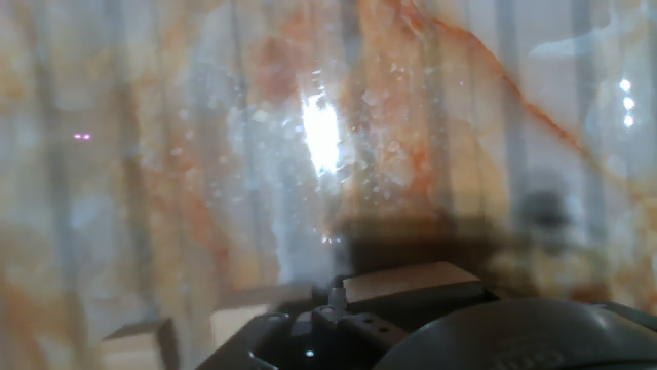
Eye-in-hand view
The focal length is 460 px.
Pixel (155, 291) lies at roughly 28.0 cm from the camera.
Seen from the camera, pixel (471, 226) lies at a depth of 28.0 cm.
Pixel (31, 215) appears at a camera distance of 27.6 cm.
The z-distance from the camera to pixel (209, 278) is 28.0 cm.
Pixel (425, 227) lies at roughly 28.0 cm from the camera.
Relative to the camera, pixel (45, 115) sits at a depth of 27.4 cm.
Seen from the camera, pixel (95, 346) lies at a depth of 28.1 cm.
